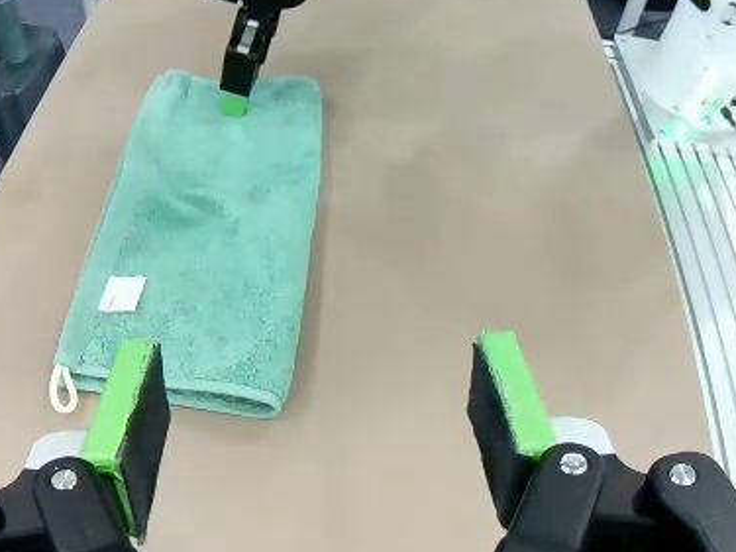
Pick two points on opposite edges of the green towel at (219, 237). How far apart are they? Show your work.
Actual size ≈ 16.9 cm
Edges: (103, 219), (309, 252)
Apparent size = √((309 - 103)² + (252 - 219)²) = 209 px
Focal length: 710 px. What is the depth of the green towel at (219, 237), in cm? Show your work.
Depth = focal length × actual size / apparent size = 710 × 16.9 / 209 = 57.4 cm
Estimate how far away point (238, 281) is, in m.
0.53
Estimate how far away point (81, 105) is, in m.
0.66
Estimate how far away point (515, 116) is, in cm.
69.1
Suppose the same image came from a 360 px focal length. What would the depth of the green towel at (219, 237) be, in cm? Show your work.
Depth = focal length × actual size / apparent size = 360 × 16.9 / 209 = 29.1 cm
